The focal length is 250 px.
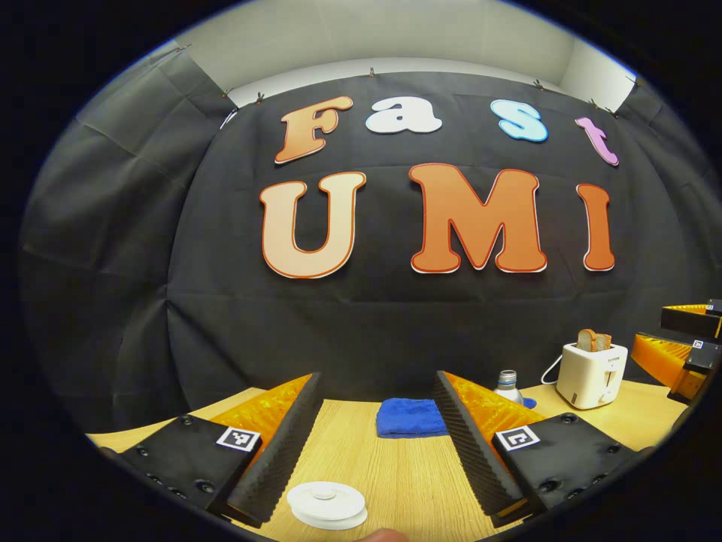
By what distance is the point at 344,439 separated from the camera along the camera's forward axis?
14.20 inches

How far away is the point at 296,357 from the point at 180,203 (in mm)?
691

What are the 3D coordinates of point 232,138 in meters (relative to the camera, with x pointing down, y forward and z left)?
(-0.586, 0.704, 0.511)

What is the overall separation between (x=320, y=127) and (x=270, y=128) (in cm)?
22.1

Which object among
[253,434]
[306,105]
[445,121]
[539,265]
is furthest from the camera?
[306,105]

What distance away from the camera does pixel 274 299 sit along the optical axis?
1.998 ft

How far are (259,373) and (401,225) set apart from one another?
0.608 metres

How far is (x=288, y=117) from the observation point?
69.4 centimetres

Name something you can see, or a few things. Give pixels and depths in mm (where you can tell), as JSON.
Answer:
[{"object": "wooden table", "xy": [403, 482]}, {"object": "bottle", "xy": [508, 385], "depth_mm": 242}, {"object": "blue cloth", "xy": [411, 418], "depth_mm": 407}, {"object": "lidded teacup", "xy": [327, 503]}, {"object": "toaster", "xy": [591, 373]}]

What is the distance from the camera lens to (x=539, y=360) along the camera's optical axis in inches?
17.70

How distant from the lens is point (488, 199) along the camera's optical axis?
0.518 meters

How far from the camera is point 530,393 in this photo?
0.433 meters

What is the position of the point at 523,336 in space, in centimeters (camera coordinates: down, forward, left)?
(18.3, 47.3, -39.8)

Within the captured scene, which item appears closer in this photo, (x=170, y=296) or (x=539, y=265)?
(x=539, y=265)

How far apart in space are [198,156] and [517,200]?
3.546ft

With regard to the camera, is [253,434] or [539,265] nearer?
[253,434]

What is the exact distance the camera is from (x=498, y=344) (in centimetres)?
49.6

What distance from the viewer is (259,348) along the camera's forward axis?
601mm
